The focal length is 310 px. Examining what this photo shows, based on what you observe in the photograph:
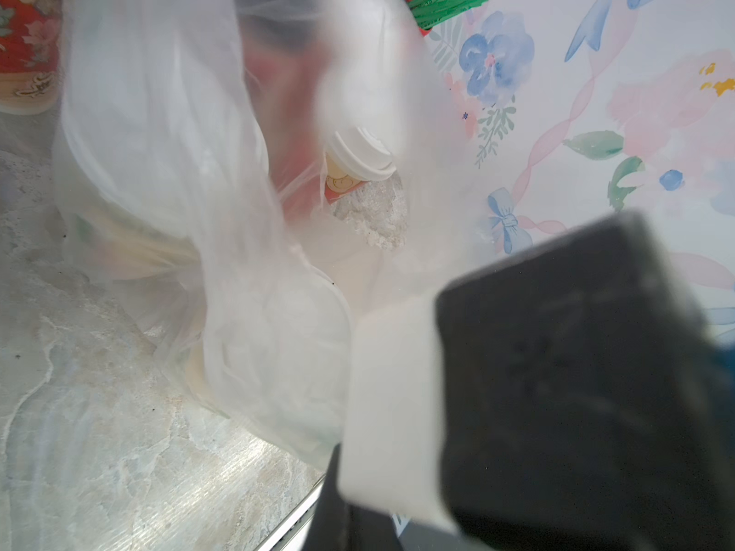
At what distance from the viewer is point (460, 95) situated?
69.8 cm

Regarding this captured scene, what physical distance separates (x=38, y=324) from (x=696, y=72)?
0.831m

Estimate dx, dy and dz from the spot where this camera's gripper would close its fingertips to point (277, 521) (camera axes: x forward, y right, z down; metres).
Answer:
(0.205, -0.086, 0.178)

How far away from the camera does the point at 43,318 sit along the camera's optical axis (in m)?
0.218

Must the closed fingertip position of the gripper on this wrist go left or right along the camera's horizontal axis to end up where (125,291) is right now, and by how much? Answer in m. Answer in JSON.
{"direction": "left", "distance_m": 0.203}

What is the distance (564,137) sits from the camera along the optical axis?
596 millimetres

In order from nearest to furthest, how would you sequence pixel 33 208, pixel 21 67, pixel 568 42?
pixel 21 67, pixel 33 208, pixel 568 42

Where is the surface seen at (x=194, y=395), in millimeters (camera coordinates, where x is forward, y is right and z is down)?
(273, -158, 102)

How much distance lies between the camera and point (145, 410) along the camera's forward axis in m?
0.247

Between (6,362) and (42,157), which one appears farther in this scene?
(42,157)

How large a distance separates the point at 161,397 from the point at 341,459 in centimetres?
26.8

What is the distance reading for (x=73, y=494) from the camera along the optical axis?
0.686 ft

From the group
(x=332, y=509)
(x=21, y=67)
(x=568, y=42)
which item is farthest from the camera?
(x=568, y=42)

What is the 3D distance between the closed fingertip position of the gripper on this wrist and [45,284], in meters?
0.275

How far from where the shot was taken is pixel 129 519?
0.742ft

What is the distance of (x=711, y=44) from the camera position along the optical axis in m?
0.462

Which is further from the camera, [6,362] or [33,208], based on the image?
[33,208]

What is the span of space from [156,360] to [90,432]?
6.2 cm

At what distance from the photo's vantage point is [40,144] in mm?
237

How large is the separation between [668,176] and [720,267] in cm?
15.8

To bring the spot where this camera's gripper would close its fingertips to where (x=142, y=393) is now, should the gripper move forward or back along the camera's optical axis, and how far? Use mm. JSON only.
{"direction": "forward", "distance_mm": 154}

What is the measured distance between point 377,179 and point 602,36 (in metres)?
0.566

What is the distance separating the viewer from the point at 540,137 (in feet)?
2.039

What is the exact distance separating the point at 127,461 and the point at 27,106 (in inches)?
10.64

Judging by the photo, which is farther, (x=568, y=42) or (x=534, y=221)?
(x=534, y=221)

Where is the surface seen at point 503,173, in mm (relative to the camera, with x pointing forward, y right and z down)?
(682, 293, -205)

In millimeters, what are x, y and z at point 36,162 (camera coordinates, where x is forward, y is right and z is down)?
(233, -261, -83)
